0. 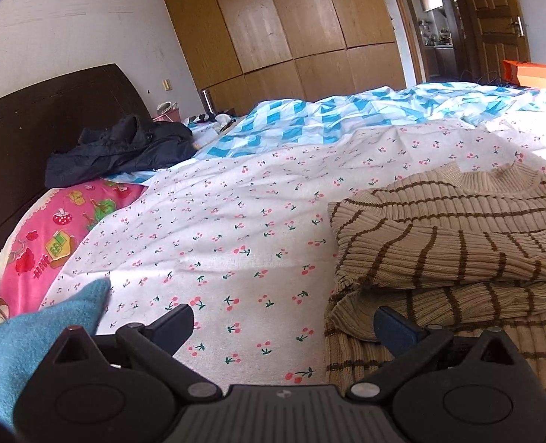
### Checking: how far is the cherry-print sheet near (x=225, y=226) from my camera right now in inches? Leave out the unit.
14.3

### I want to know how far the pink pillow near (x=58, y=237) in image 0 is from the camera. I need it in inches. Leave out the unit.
17.3

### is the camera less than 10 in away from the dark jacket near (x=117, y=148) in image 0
no

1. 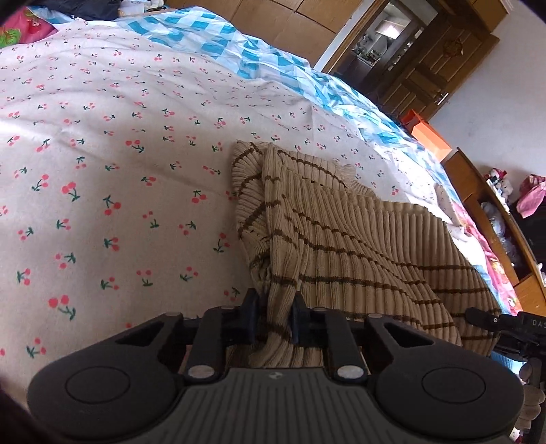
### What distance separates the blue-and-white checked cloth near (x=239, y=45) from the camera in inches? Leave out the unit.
24.4

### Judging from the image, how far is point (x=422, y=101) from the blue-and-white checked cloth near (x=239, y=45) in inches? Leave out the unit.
94.5

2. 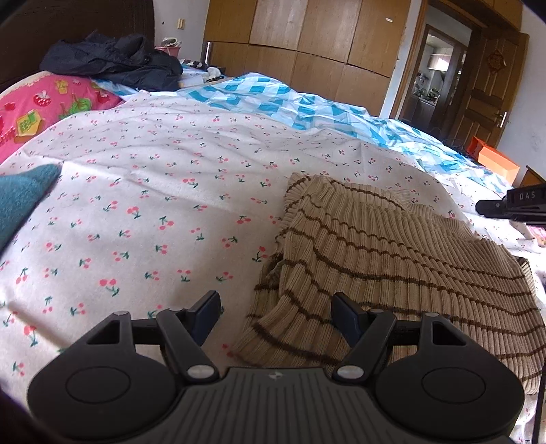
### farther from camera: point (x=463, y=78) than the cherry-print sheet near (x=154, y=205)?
yes

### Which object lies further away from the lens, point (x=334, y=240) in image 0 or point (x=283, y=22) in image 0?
point (x=283, y=22) in image 0

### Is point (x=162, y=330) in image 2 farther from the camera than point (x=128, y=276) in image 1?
no

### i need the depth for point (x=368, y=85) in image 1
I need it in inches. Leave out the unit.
126.8

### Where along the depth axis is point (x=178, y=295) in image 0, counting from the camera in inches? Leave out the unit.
10.6

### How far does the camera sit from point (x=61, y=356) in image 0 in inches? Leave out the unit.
2.4

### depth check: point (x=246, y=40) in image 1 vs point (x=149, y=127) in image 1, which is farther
point (x=246, y=40) in image 1

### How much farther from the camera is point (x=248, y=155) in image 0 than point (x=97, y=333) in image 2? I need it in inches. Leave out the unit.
22.1

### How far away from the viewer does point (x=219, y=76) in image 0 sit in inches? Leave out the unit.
83.4

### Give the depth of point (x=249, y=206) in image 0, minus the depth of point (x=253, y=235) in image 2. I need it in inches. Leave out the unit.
6.0

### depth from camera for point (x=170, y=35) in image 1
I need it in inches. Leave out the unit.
17.3

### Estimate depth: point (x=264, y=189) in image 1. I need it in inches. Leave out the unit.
8.1

